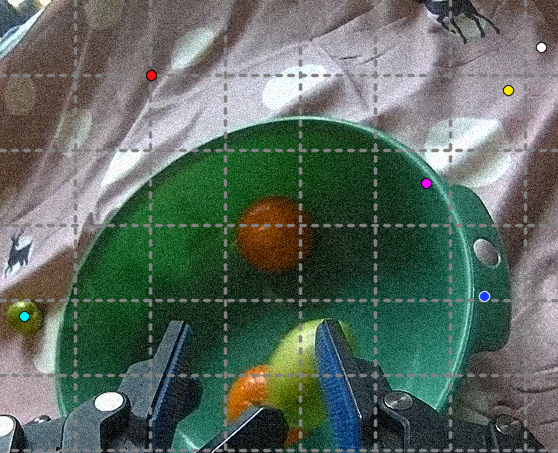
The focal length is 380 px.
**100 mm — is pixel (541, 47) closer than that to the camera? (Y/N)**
N

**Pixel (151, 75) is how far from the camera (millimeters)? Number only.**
446

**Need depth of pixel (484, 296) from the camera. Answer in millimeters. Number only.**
112

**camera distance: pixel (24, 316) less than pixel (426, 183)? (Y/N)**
N

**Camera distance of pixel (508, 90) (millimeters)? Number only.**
261

